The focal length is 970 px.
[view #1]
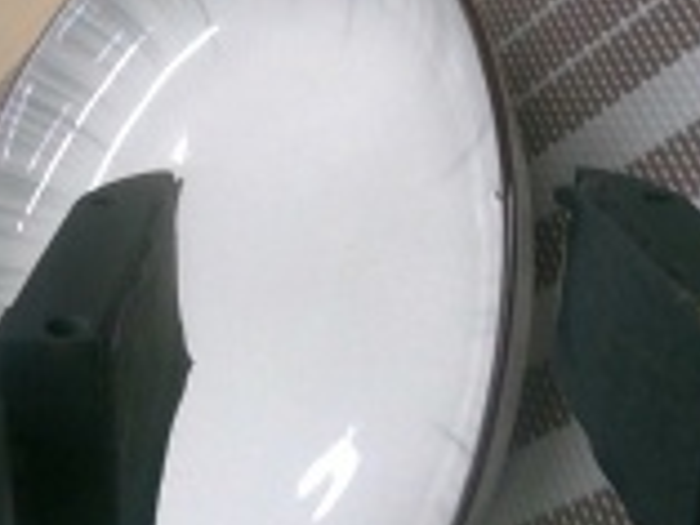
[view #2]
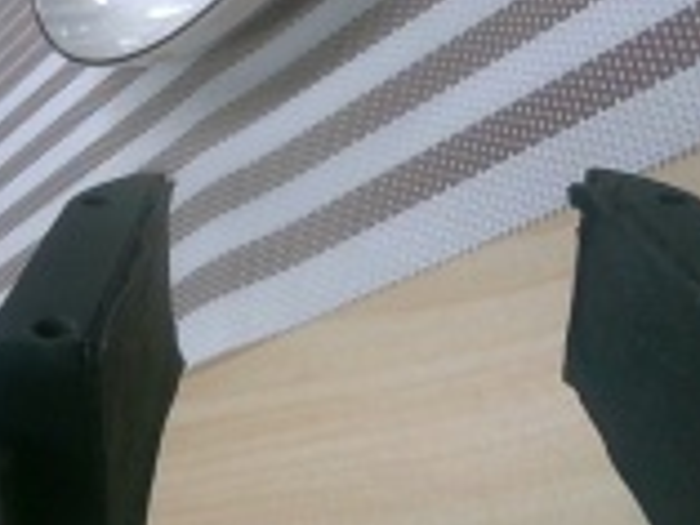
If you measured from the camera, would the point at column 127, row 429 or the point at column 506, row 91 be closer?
point at column 127, row 429
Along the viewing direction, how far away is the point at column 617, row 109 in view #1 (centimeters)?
16.7
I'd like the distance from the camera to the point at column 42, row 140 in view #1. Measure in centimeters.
25.4
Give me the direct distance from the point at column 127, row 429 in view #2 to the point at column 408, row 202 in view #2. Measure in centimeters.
13.1
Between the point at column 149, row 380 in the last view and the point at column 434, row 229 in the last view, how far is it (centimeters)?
11.5
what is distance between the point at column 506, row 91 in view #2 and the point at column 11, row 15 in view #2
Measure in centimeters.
28.0
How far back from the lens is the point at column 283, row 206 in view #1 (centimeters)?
21.8
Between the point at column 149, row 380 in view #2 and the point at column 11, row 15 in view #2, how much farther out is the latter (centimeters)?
30.7
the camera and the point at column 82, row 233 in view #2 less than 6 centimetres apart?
No
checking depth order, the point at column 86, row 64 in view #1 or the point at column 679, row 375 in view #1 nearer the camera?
point at column 679, row 375 in view #1
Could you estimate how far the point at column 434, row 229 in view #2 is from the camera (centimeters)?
20.0
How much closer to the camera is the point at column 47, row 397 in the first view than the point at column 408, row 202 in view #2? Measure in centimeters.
13.2
